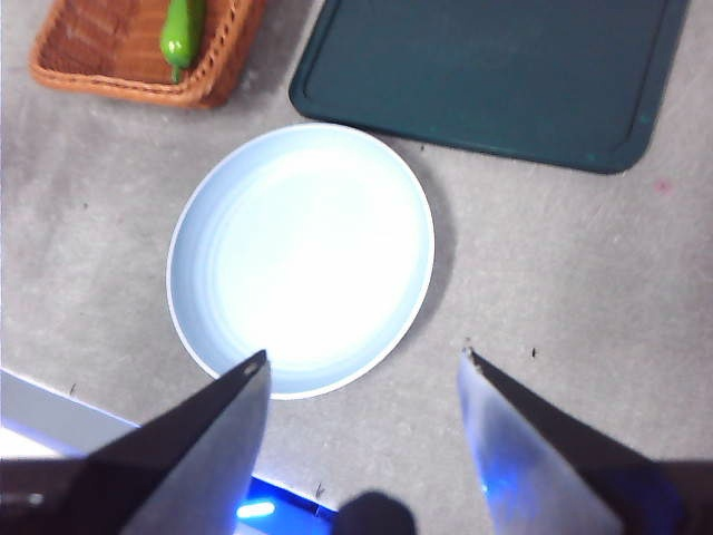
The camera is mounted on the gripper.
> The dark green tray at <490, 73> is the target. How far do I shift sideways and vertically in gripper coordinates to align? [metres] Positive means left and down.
(-0.092, -0.071)
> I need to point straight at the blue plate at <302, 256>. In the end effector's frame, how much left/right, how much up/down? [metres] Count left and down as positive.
(+0.046, +0.056)
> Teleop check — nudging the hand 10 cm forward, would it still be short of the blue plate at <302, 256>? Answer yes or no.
yes
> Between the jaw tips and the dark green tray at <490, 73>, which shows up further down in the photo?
the jaw tips
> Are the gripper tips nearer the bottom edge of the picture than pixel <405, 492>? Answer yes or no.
no
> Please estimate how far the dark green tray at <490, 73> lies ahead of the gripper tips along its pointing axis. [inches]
11.0
